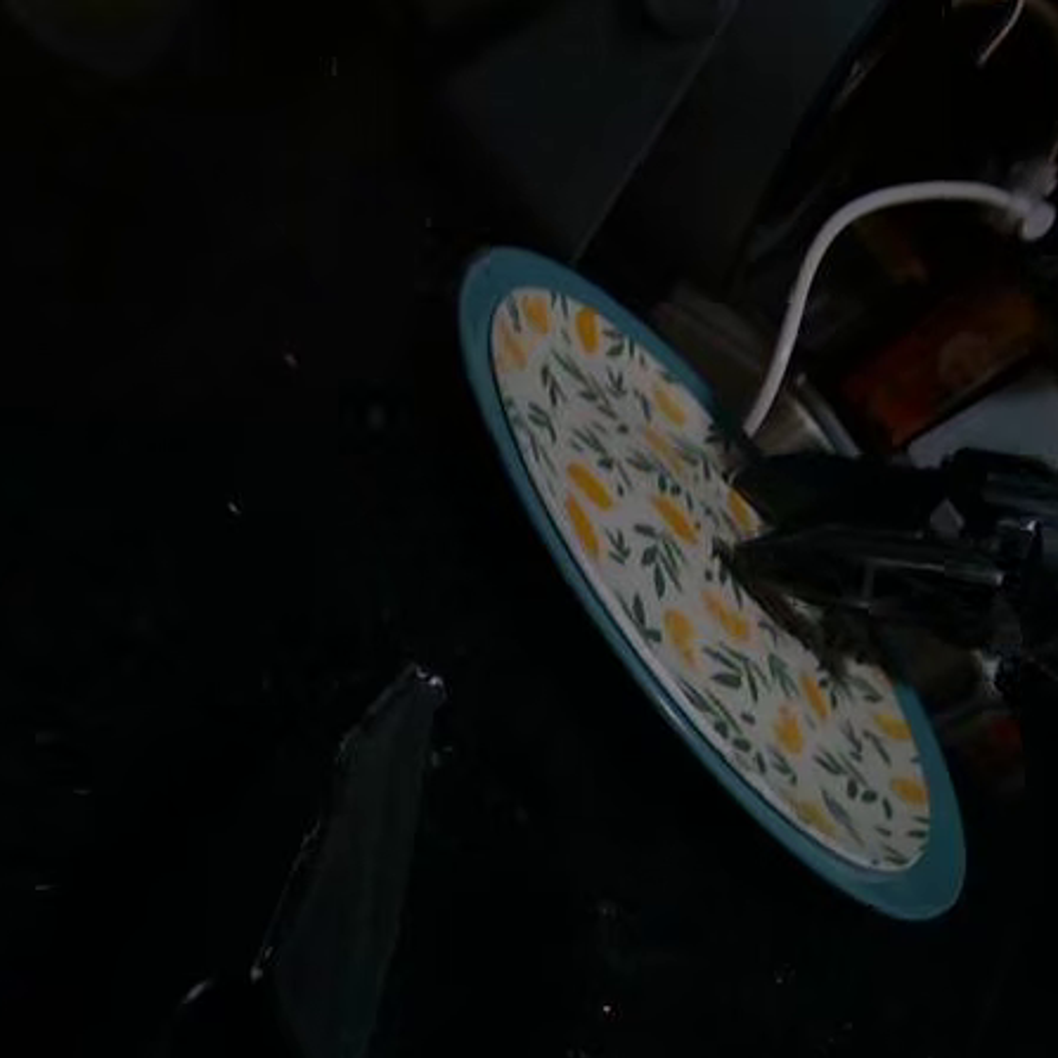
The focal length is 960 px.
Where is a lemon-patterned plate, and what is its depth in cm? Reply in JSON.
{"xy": [602, 424], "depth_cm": 26.8}
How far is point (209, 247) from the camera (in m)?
0.199
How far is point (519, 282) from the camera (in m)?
0.251
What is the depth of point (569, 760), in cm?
18.5
